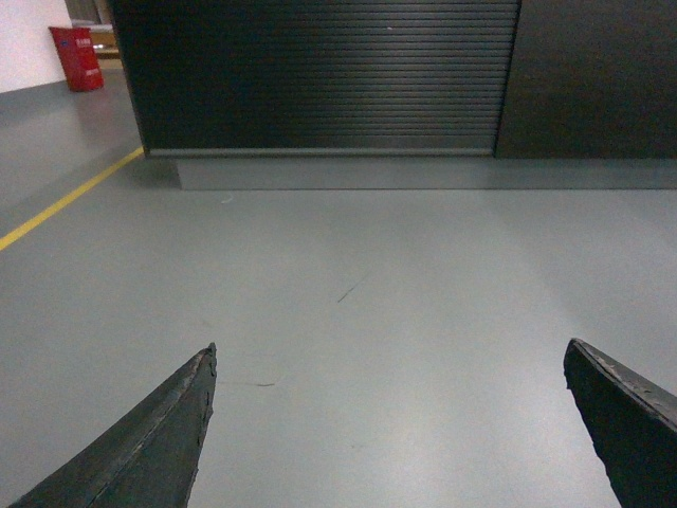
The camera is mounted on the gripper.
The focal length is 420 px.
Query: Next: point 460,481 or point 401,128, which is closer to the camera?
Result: point 460,481
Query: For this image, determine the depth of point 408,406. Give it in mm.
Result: 813 mm
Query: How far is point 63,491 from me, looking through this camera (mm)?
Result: 62 mm
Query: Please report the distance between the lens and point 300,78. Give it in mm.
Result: 1474 mm
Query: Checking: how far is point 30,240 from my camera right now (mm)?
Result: 1390 mm
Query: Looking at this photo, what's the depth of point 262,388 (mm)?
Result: 852 mm
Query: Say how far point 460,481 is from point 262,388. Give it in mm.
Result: 403 mm
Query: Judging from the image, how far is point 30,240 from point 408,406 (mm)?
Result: 1344 mm
